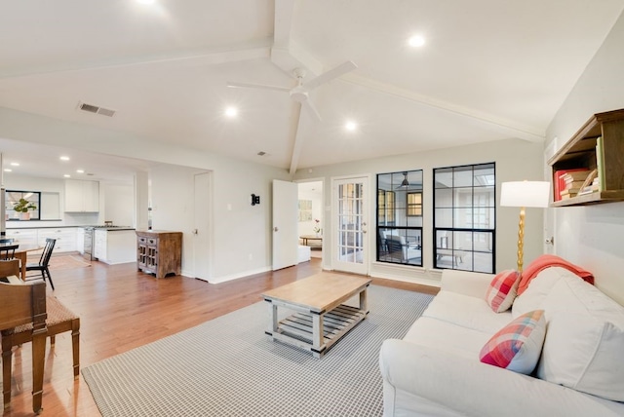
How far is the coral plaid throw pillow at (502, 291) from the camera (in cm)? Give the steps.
Edges: (512, 269), (494, 312)
Physical span ≈ 39.2 cm
Span in the image = √((512 − 494)² + (312 − 269)²) = 47 px
Focal length ≈ 260 px
Depth = focal length × physical span / span in the image = 260 × 39.2 / 47 = 216.9 cm
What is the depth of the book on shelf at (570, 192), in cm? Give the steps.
Edges: (560, 192), (579, 190)
Physical span ≈ 12.5 cm
Span in the image = √((579 − 560)² + (192 − 190)²) = 19 px
Depth = focal length × physical span / span in the image = 260 × 12.5 / 19 = 171.1 cm
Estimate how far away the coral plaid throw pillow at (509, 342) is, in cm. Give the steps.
Edges: (480, 349), (542, 349)
Physical span ≈ 28.1 cm
Span in the image = 542 − 480 = 62 px
Depth = focal length × physical span / span in the image = 260 × 28.1 / 62 = 117.8 cm
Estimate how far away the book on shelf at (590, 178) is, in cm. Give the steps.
Edges: (595, 169), (583, 190)
Physical span ≈ 13.6 cm
Span in the image = √((595 − 583)² + (190 − 169)²) = 24 px
Depth = focal length × physical span / span in the image = 260 × 13.6 / 24 = 147.3 cm
